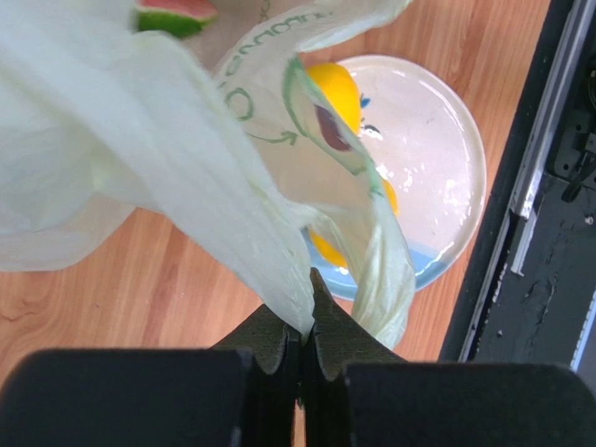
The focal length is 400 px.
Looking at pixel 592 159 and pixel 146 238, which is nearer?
pixel 146 238

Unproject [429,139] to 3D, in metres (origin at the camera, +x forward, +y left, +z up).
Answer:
(0.357, -0.117, 0.074)

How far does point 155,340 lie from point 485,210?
328 millimetres

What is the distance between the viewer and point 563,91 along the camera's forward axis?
1.268ft

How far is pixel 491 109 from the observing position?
37.6cm

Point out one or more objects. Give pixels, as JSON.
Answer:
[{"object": "watermelon slice", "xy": [174, 14]}]

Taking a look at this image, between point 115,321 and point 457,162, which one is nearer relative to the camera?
point 115,321

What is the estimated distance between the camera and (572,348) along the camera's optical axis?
419 mm

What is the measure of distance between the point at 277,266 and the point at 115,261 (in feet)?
0.86

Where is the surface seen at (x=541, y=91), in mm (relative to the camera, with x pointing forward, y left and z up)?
(391, -240, 130)

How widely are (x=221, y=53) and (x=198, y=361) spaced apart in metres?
0.33

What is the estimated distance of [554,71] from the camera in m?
0.39

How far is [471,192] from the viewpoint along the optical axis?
371 millimetres

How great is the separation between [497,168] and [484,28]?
0.423 feet

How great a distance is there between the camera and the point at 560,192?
399 mm

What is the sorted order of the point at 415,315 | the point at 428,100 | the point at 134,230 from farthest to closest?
the point at 415,315 → the point at 428,100 → the point at 134,230

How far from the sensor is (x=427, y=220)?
1.196 feet

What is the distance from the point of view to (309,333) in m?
0.09
